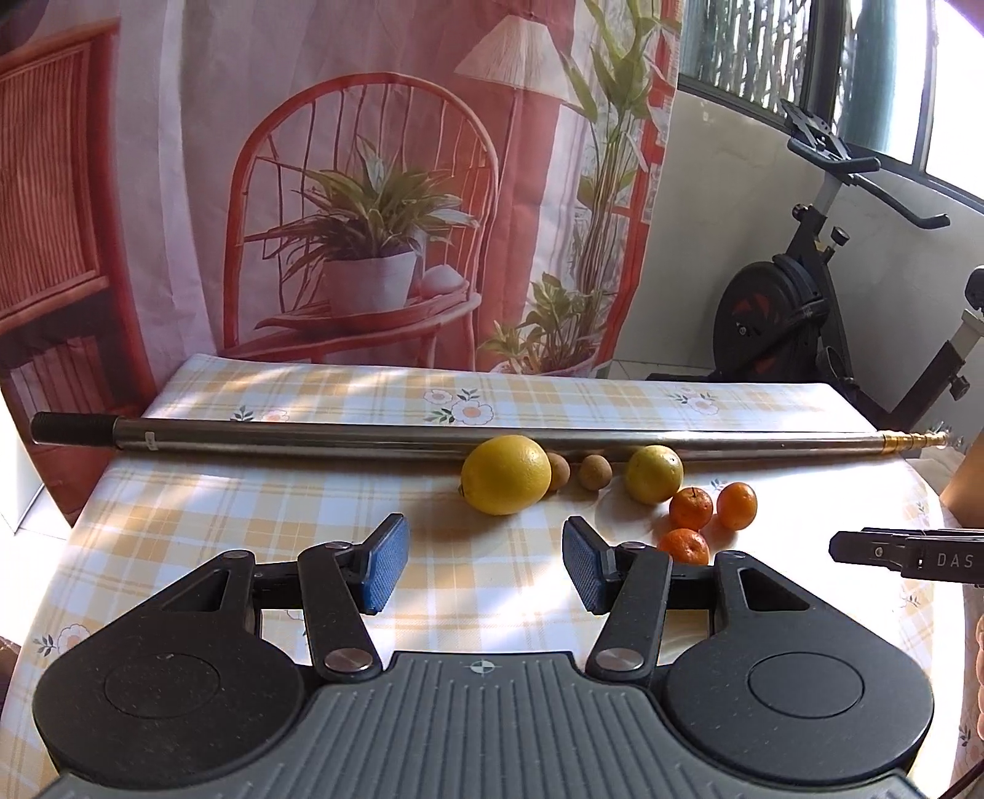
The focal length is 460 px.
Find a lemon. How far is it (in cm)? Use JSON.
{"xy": [507, 472], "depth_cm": 29.8}
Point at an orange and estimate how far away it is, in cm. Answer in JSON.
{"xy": [736, 500], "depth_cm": 31.7}
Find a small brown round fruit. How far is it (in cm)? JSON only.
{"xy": [596, 470], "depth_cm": 34.5}
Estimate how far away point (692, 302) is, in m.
1.441
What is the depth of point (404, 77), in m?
0.452
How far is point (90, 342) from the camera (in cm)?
36.8
